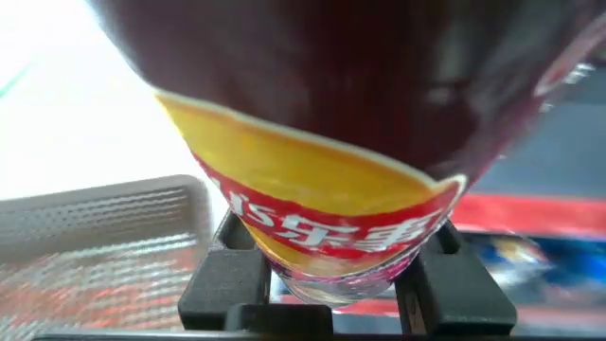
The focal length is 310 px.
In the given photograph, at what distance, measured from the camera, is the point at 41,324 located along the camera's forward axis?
0.32 metres

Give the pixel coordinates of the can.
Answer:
[330, 208]
